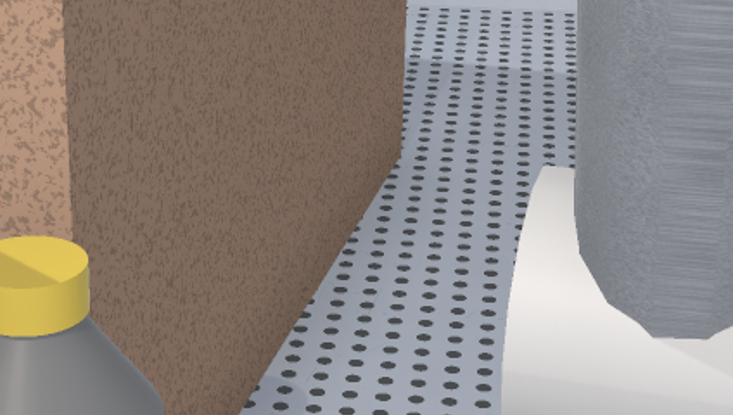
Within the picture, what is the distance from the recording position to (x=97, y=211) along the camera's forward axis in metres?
0.502

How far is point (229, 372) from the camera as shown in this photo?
649mm

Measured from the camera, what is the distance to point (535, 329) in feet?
1.362

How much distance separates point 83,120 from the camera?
48.4cm

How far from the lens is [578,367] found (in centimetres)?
41.4
